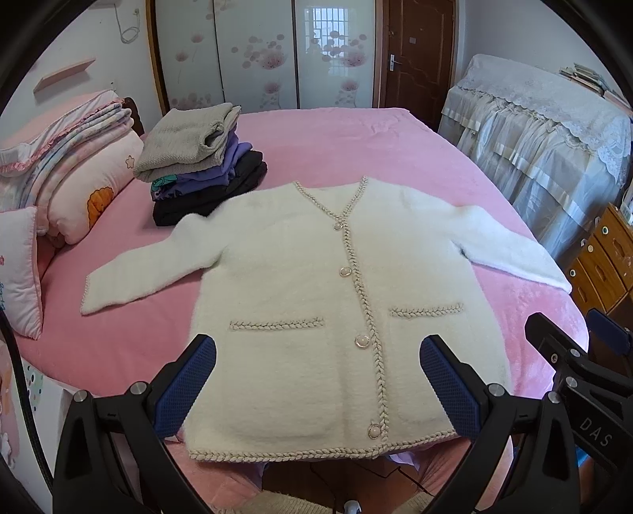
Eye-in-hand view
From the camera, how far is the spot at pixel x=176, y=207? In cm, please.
54.7 centimeters
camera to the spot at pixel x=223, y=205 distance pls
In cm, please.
55.9 centimeters
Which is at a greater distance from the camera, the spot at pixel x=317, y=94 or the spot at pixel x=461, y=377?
The spot at pixel x=317, y=94
